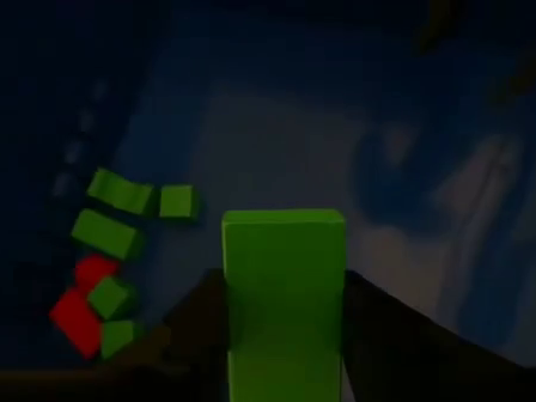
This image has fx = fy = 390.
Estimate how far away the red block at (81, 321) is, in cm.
36.8
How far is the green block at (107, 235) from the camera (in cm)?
35.7
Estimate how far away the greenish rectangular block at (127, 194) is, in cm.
38.4
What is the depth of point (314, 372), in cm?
9.5
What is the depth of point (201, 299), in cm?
8.4
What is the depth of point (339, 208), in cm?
35.3
